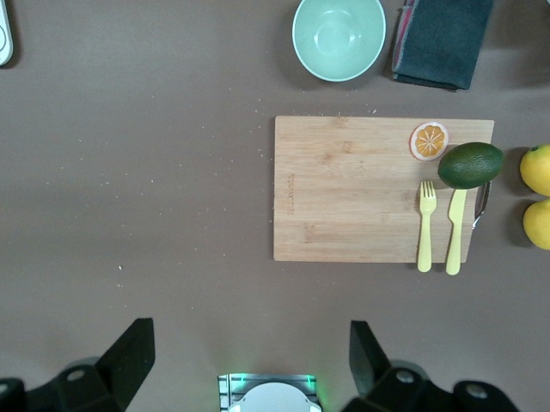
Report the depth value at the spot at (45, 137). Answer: 20.5 inches
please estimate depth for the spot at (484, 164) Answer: 17.7 inches
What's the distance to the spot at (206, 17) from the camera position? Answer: 18.4 inches
